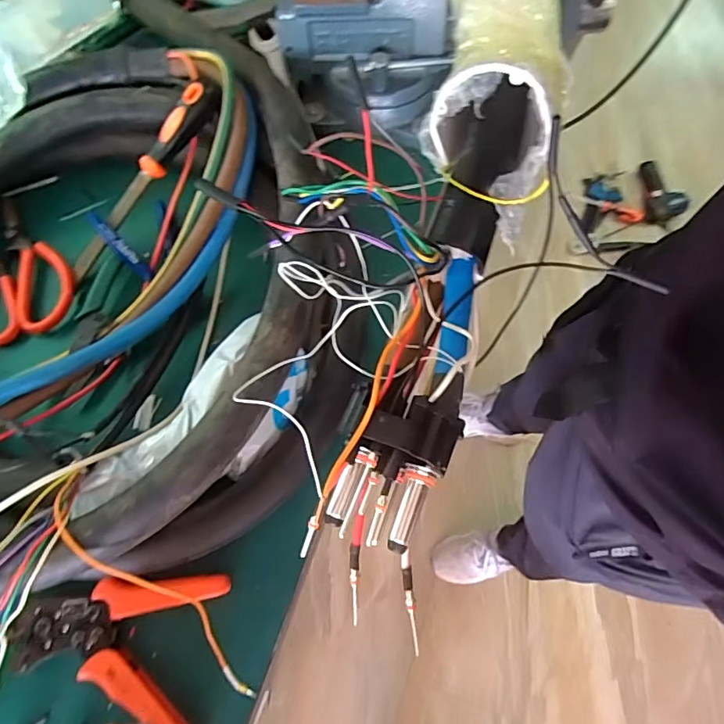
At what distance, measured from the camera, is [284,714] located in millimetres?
1128

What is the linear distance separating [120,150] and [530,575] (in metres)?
1.044

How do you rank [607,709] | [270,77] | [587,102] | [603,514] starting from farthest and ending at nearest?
[587,102] → [607,709] → [270,77] → [603,514]

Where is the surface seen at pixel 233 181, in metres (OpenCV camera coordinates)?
(-0.126, -0.176, 0.498)

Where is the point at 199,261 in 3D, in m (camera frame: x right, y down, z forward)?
(-0.152, -0.094, 0.477)

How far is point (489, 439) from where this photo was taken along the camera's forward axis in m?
1.303

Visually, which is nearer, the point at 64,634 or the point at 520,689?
the point at 64,634

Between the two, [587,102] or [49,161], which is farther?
[587,102]

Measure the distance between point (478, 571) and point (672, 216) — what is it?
1.173 metres

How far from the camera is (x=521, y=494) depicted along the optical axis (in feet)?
4.059

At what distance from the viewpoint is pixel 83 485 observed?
404mm

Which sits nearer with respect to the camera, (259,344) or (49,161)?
(259,344)

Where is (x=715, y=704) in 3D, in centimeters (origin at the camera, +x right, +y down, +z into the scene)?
(80.9, 78.4, 116.3)

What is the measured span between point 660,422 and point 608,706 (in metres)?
1.177

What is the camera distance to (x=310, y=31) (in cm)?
52.1

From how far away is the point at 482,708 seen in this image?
3.871 ft

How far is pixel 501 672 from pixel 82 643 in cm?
109.8

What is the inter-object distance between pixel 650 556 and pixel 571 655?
3.115ft

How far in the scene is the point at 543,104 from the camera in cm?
30.5

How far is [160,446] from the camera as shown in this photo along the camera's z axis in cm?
41.4

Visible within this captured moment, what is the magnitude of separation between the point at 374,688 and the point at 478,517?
0.466m

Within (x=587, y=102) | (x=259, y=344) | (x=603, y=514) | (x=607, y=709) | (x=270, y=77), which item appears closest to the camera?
(x=259, y=344)

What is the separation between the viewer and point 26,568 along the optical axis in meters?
0.353
